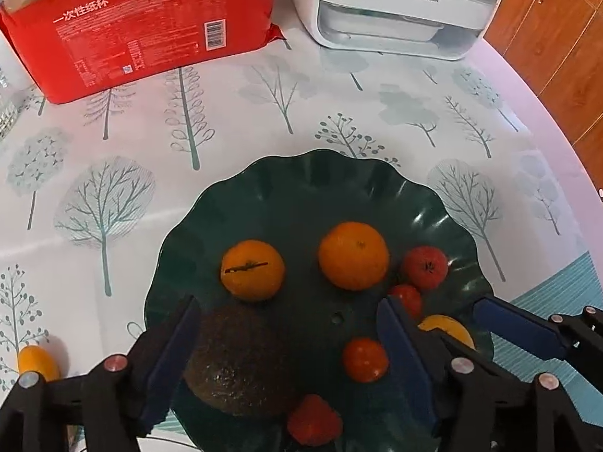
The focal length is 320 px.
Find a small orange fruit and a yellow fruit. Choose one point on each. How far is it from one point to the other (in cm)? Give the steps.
Small orange fruit: at (250, 266), depth ≈ 18.9 cm
Yellow fruit: at (33, 358), depth ≈ 15.6 cm
Offset in the image plane ≈ 16.9 cm
Depth offset = 18.9 − 15.6 = 3.3 cm
Straight-line distance = √(offset in the image plane² + depth offset²) = √(16.9² + 3.3²) = 17.2 cm
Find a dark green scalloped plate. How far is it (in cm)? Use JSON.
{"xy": [285, 203], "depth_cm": 23.6}
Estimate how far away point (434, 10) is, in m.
0.28
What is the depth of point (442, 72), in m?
0.36
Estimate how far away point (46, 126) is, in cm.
27.5
